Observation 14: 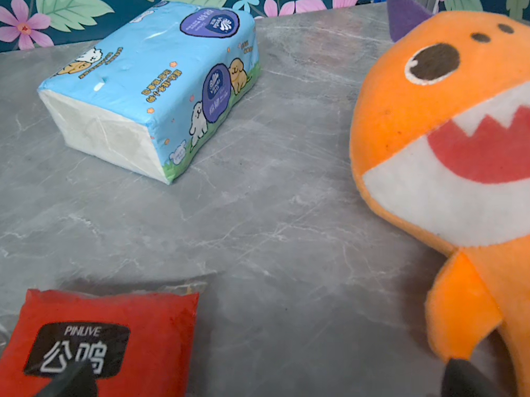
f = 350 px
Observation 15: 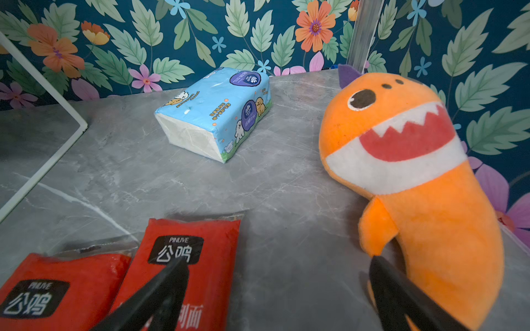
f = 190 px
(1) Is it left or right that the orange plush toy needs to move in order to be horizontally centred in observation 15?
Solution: left
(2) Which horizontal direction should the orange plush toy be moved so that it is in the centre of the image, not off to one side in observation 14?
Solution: left
